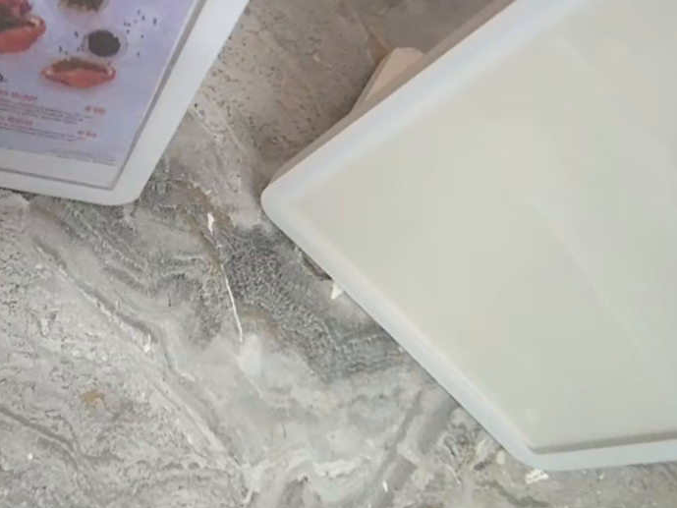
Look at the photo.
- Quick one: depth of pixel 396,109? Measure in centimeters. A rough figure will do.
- 22 centimeters.
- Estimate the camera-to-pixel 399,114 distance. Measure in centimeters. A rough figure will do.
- 22 centimeters.
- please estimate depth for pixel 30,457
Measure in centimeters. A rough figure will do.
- 22 centimeters.
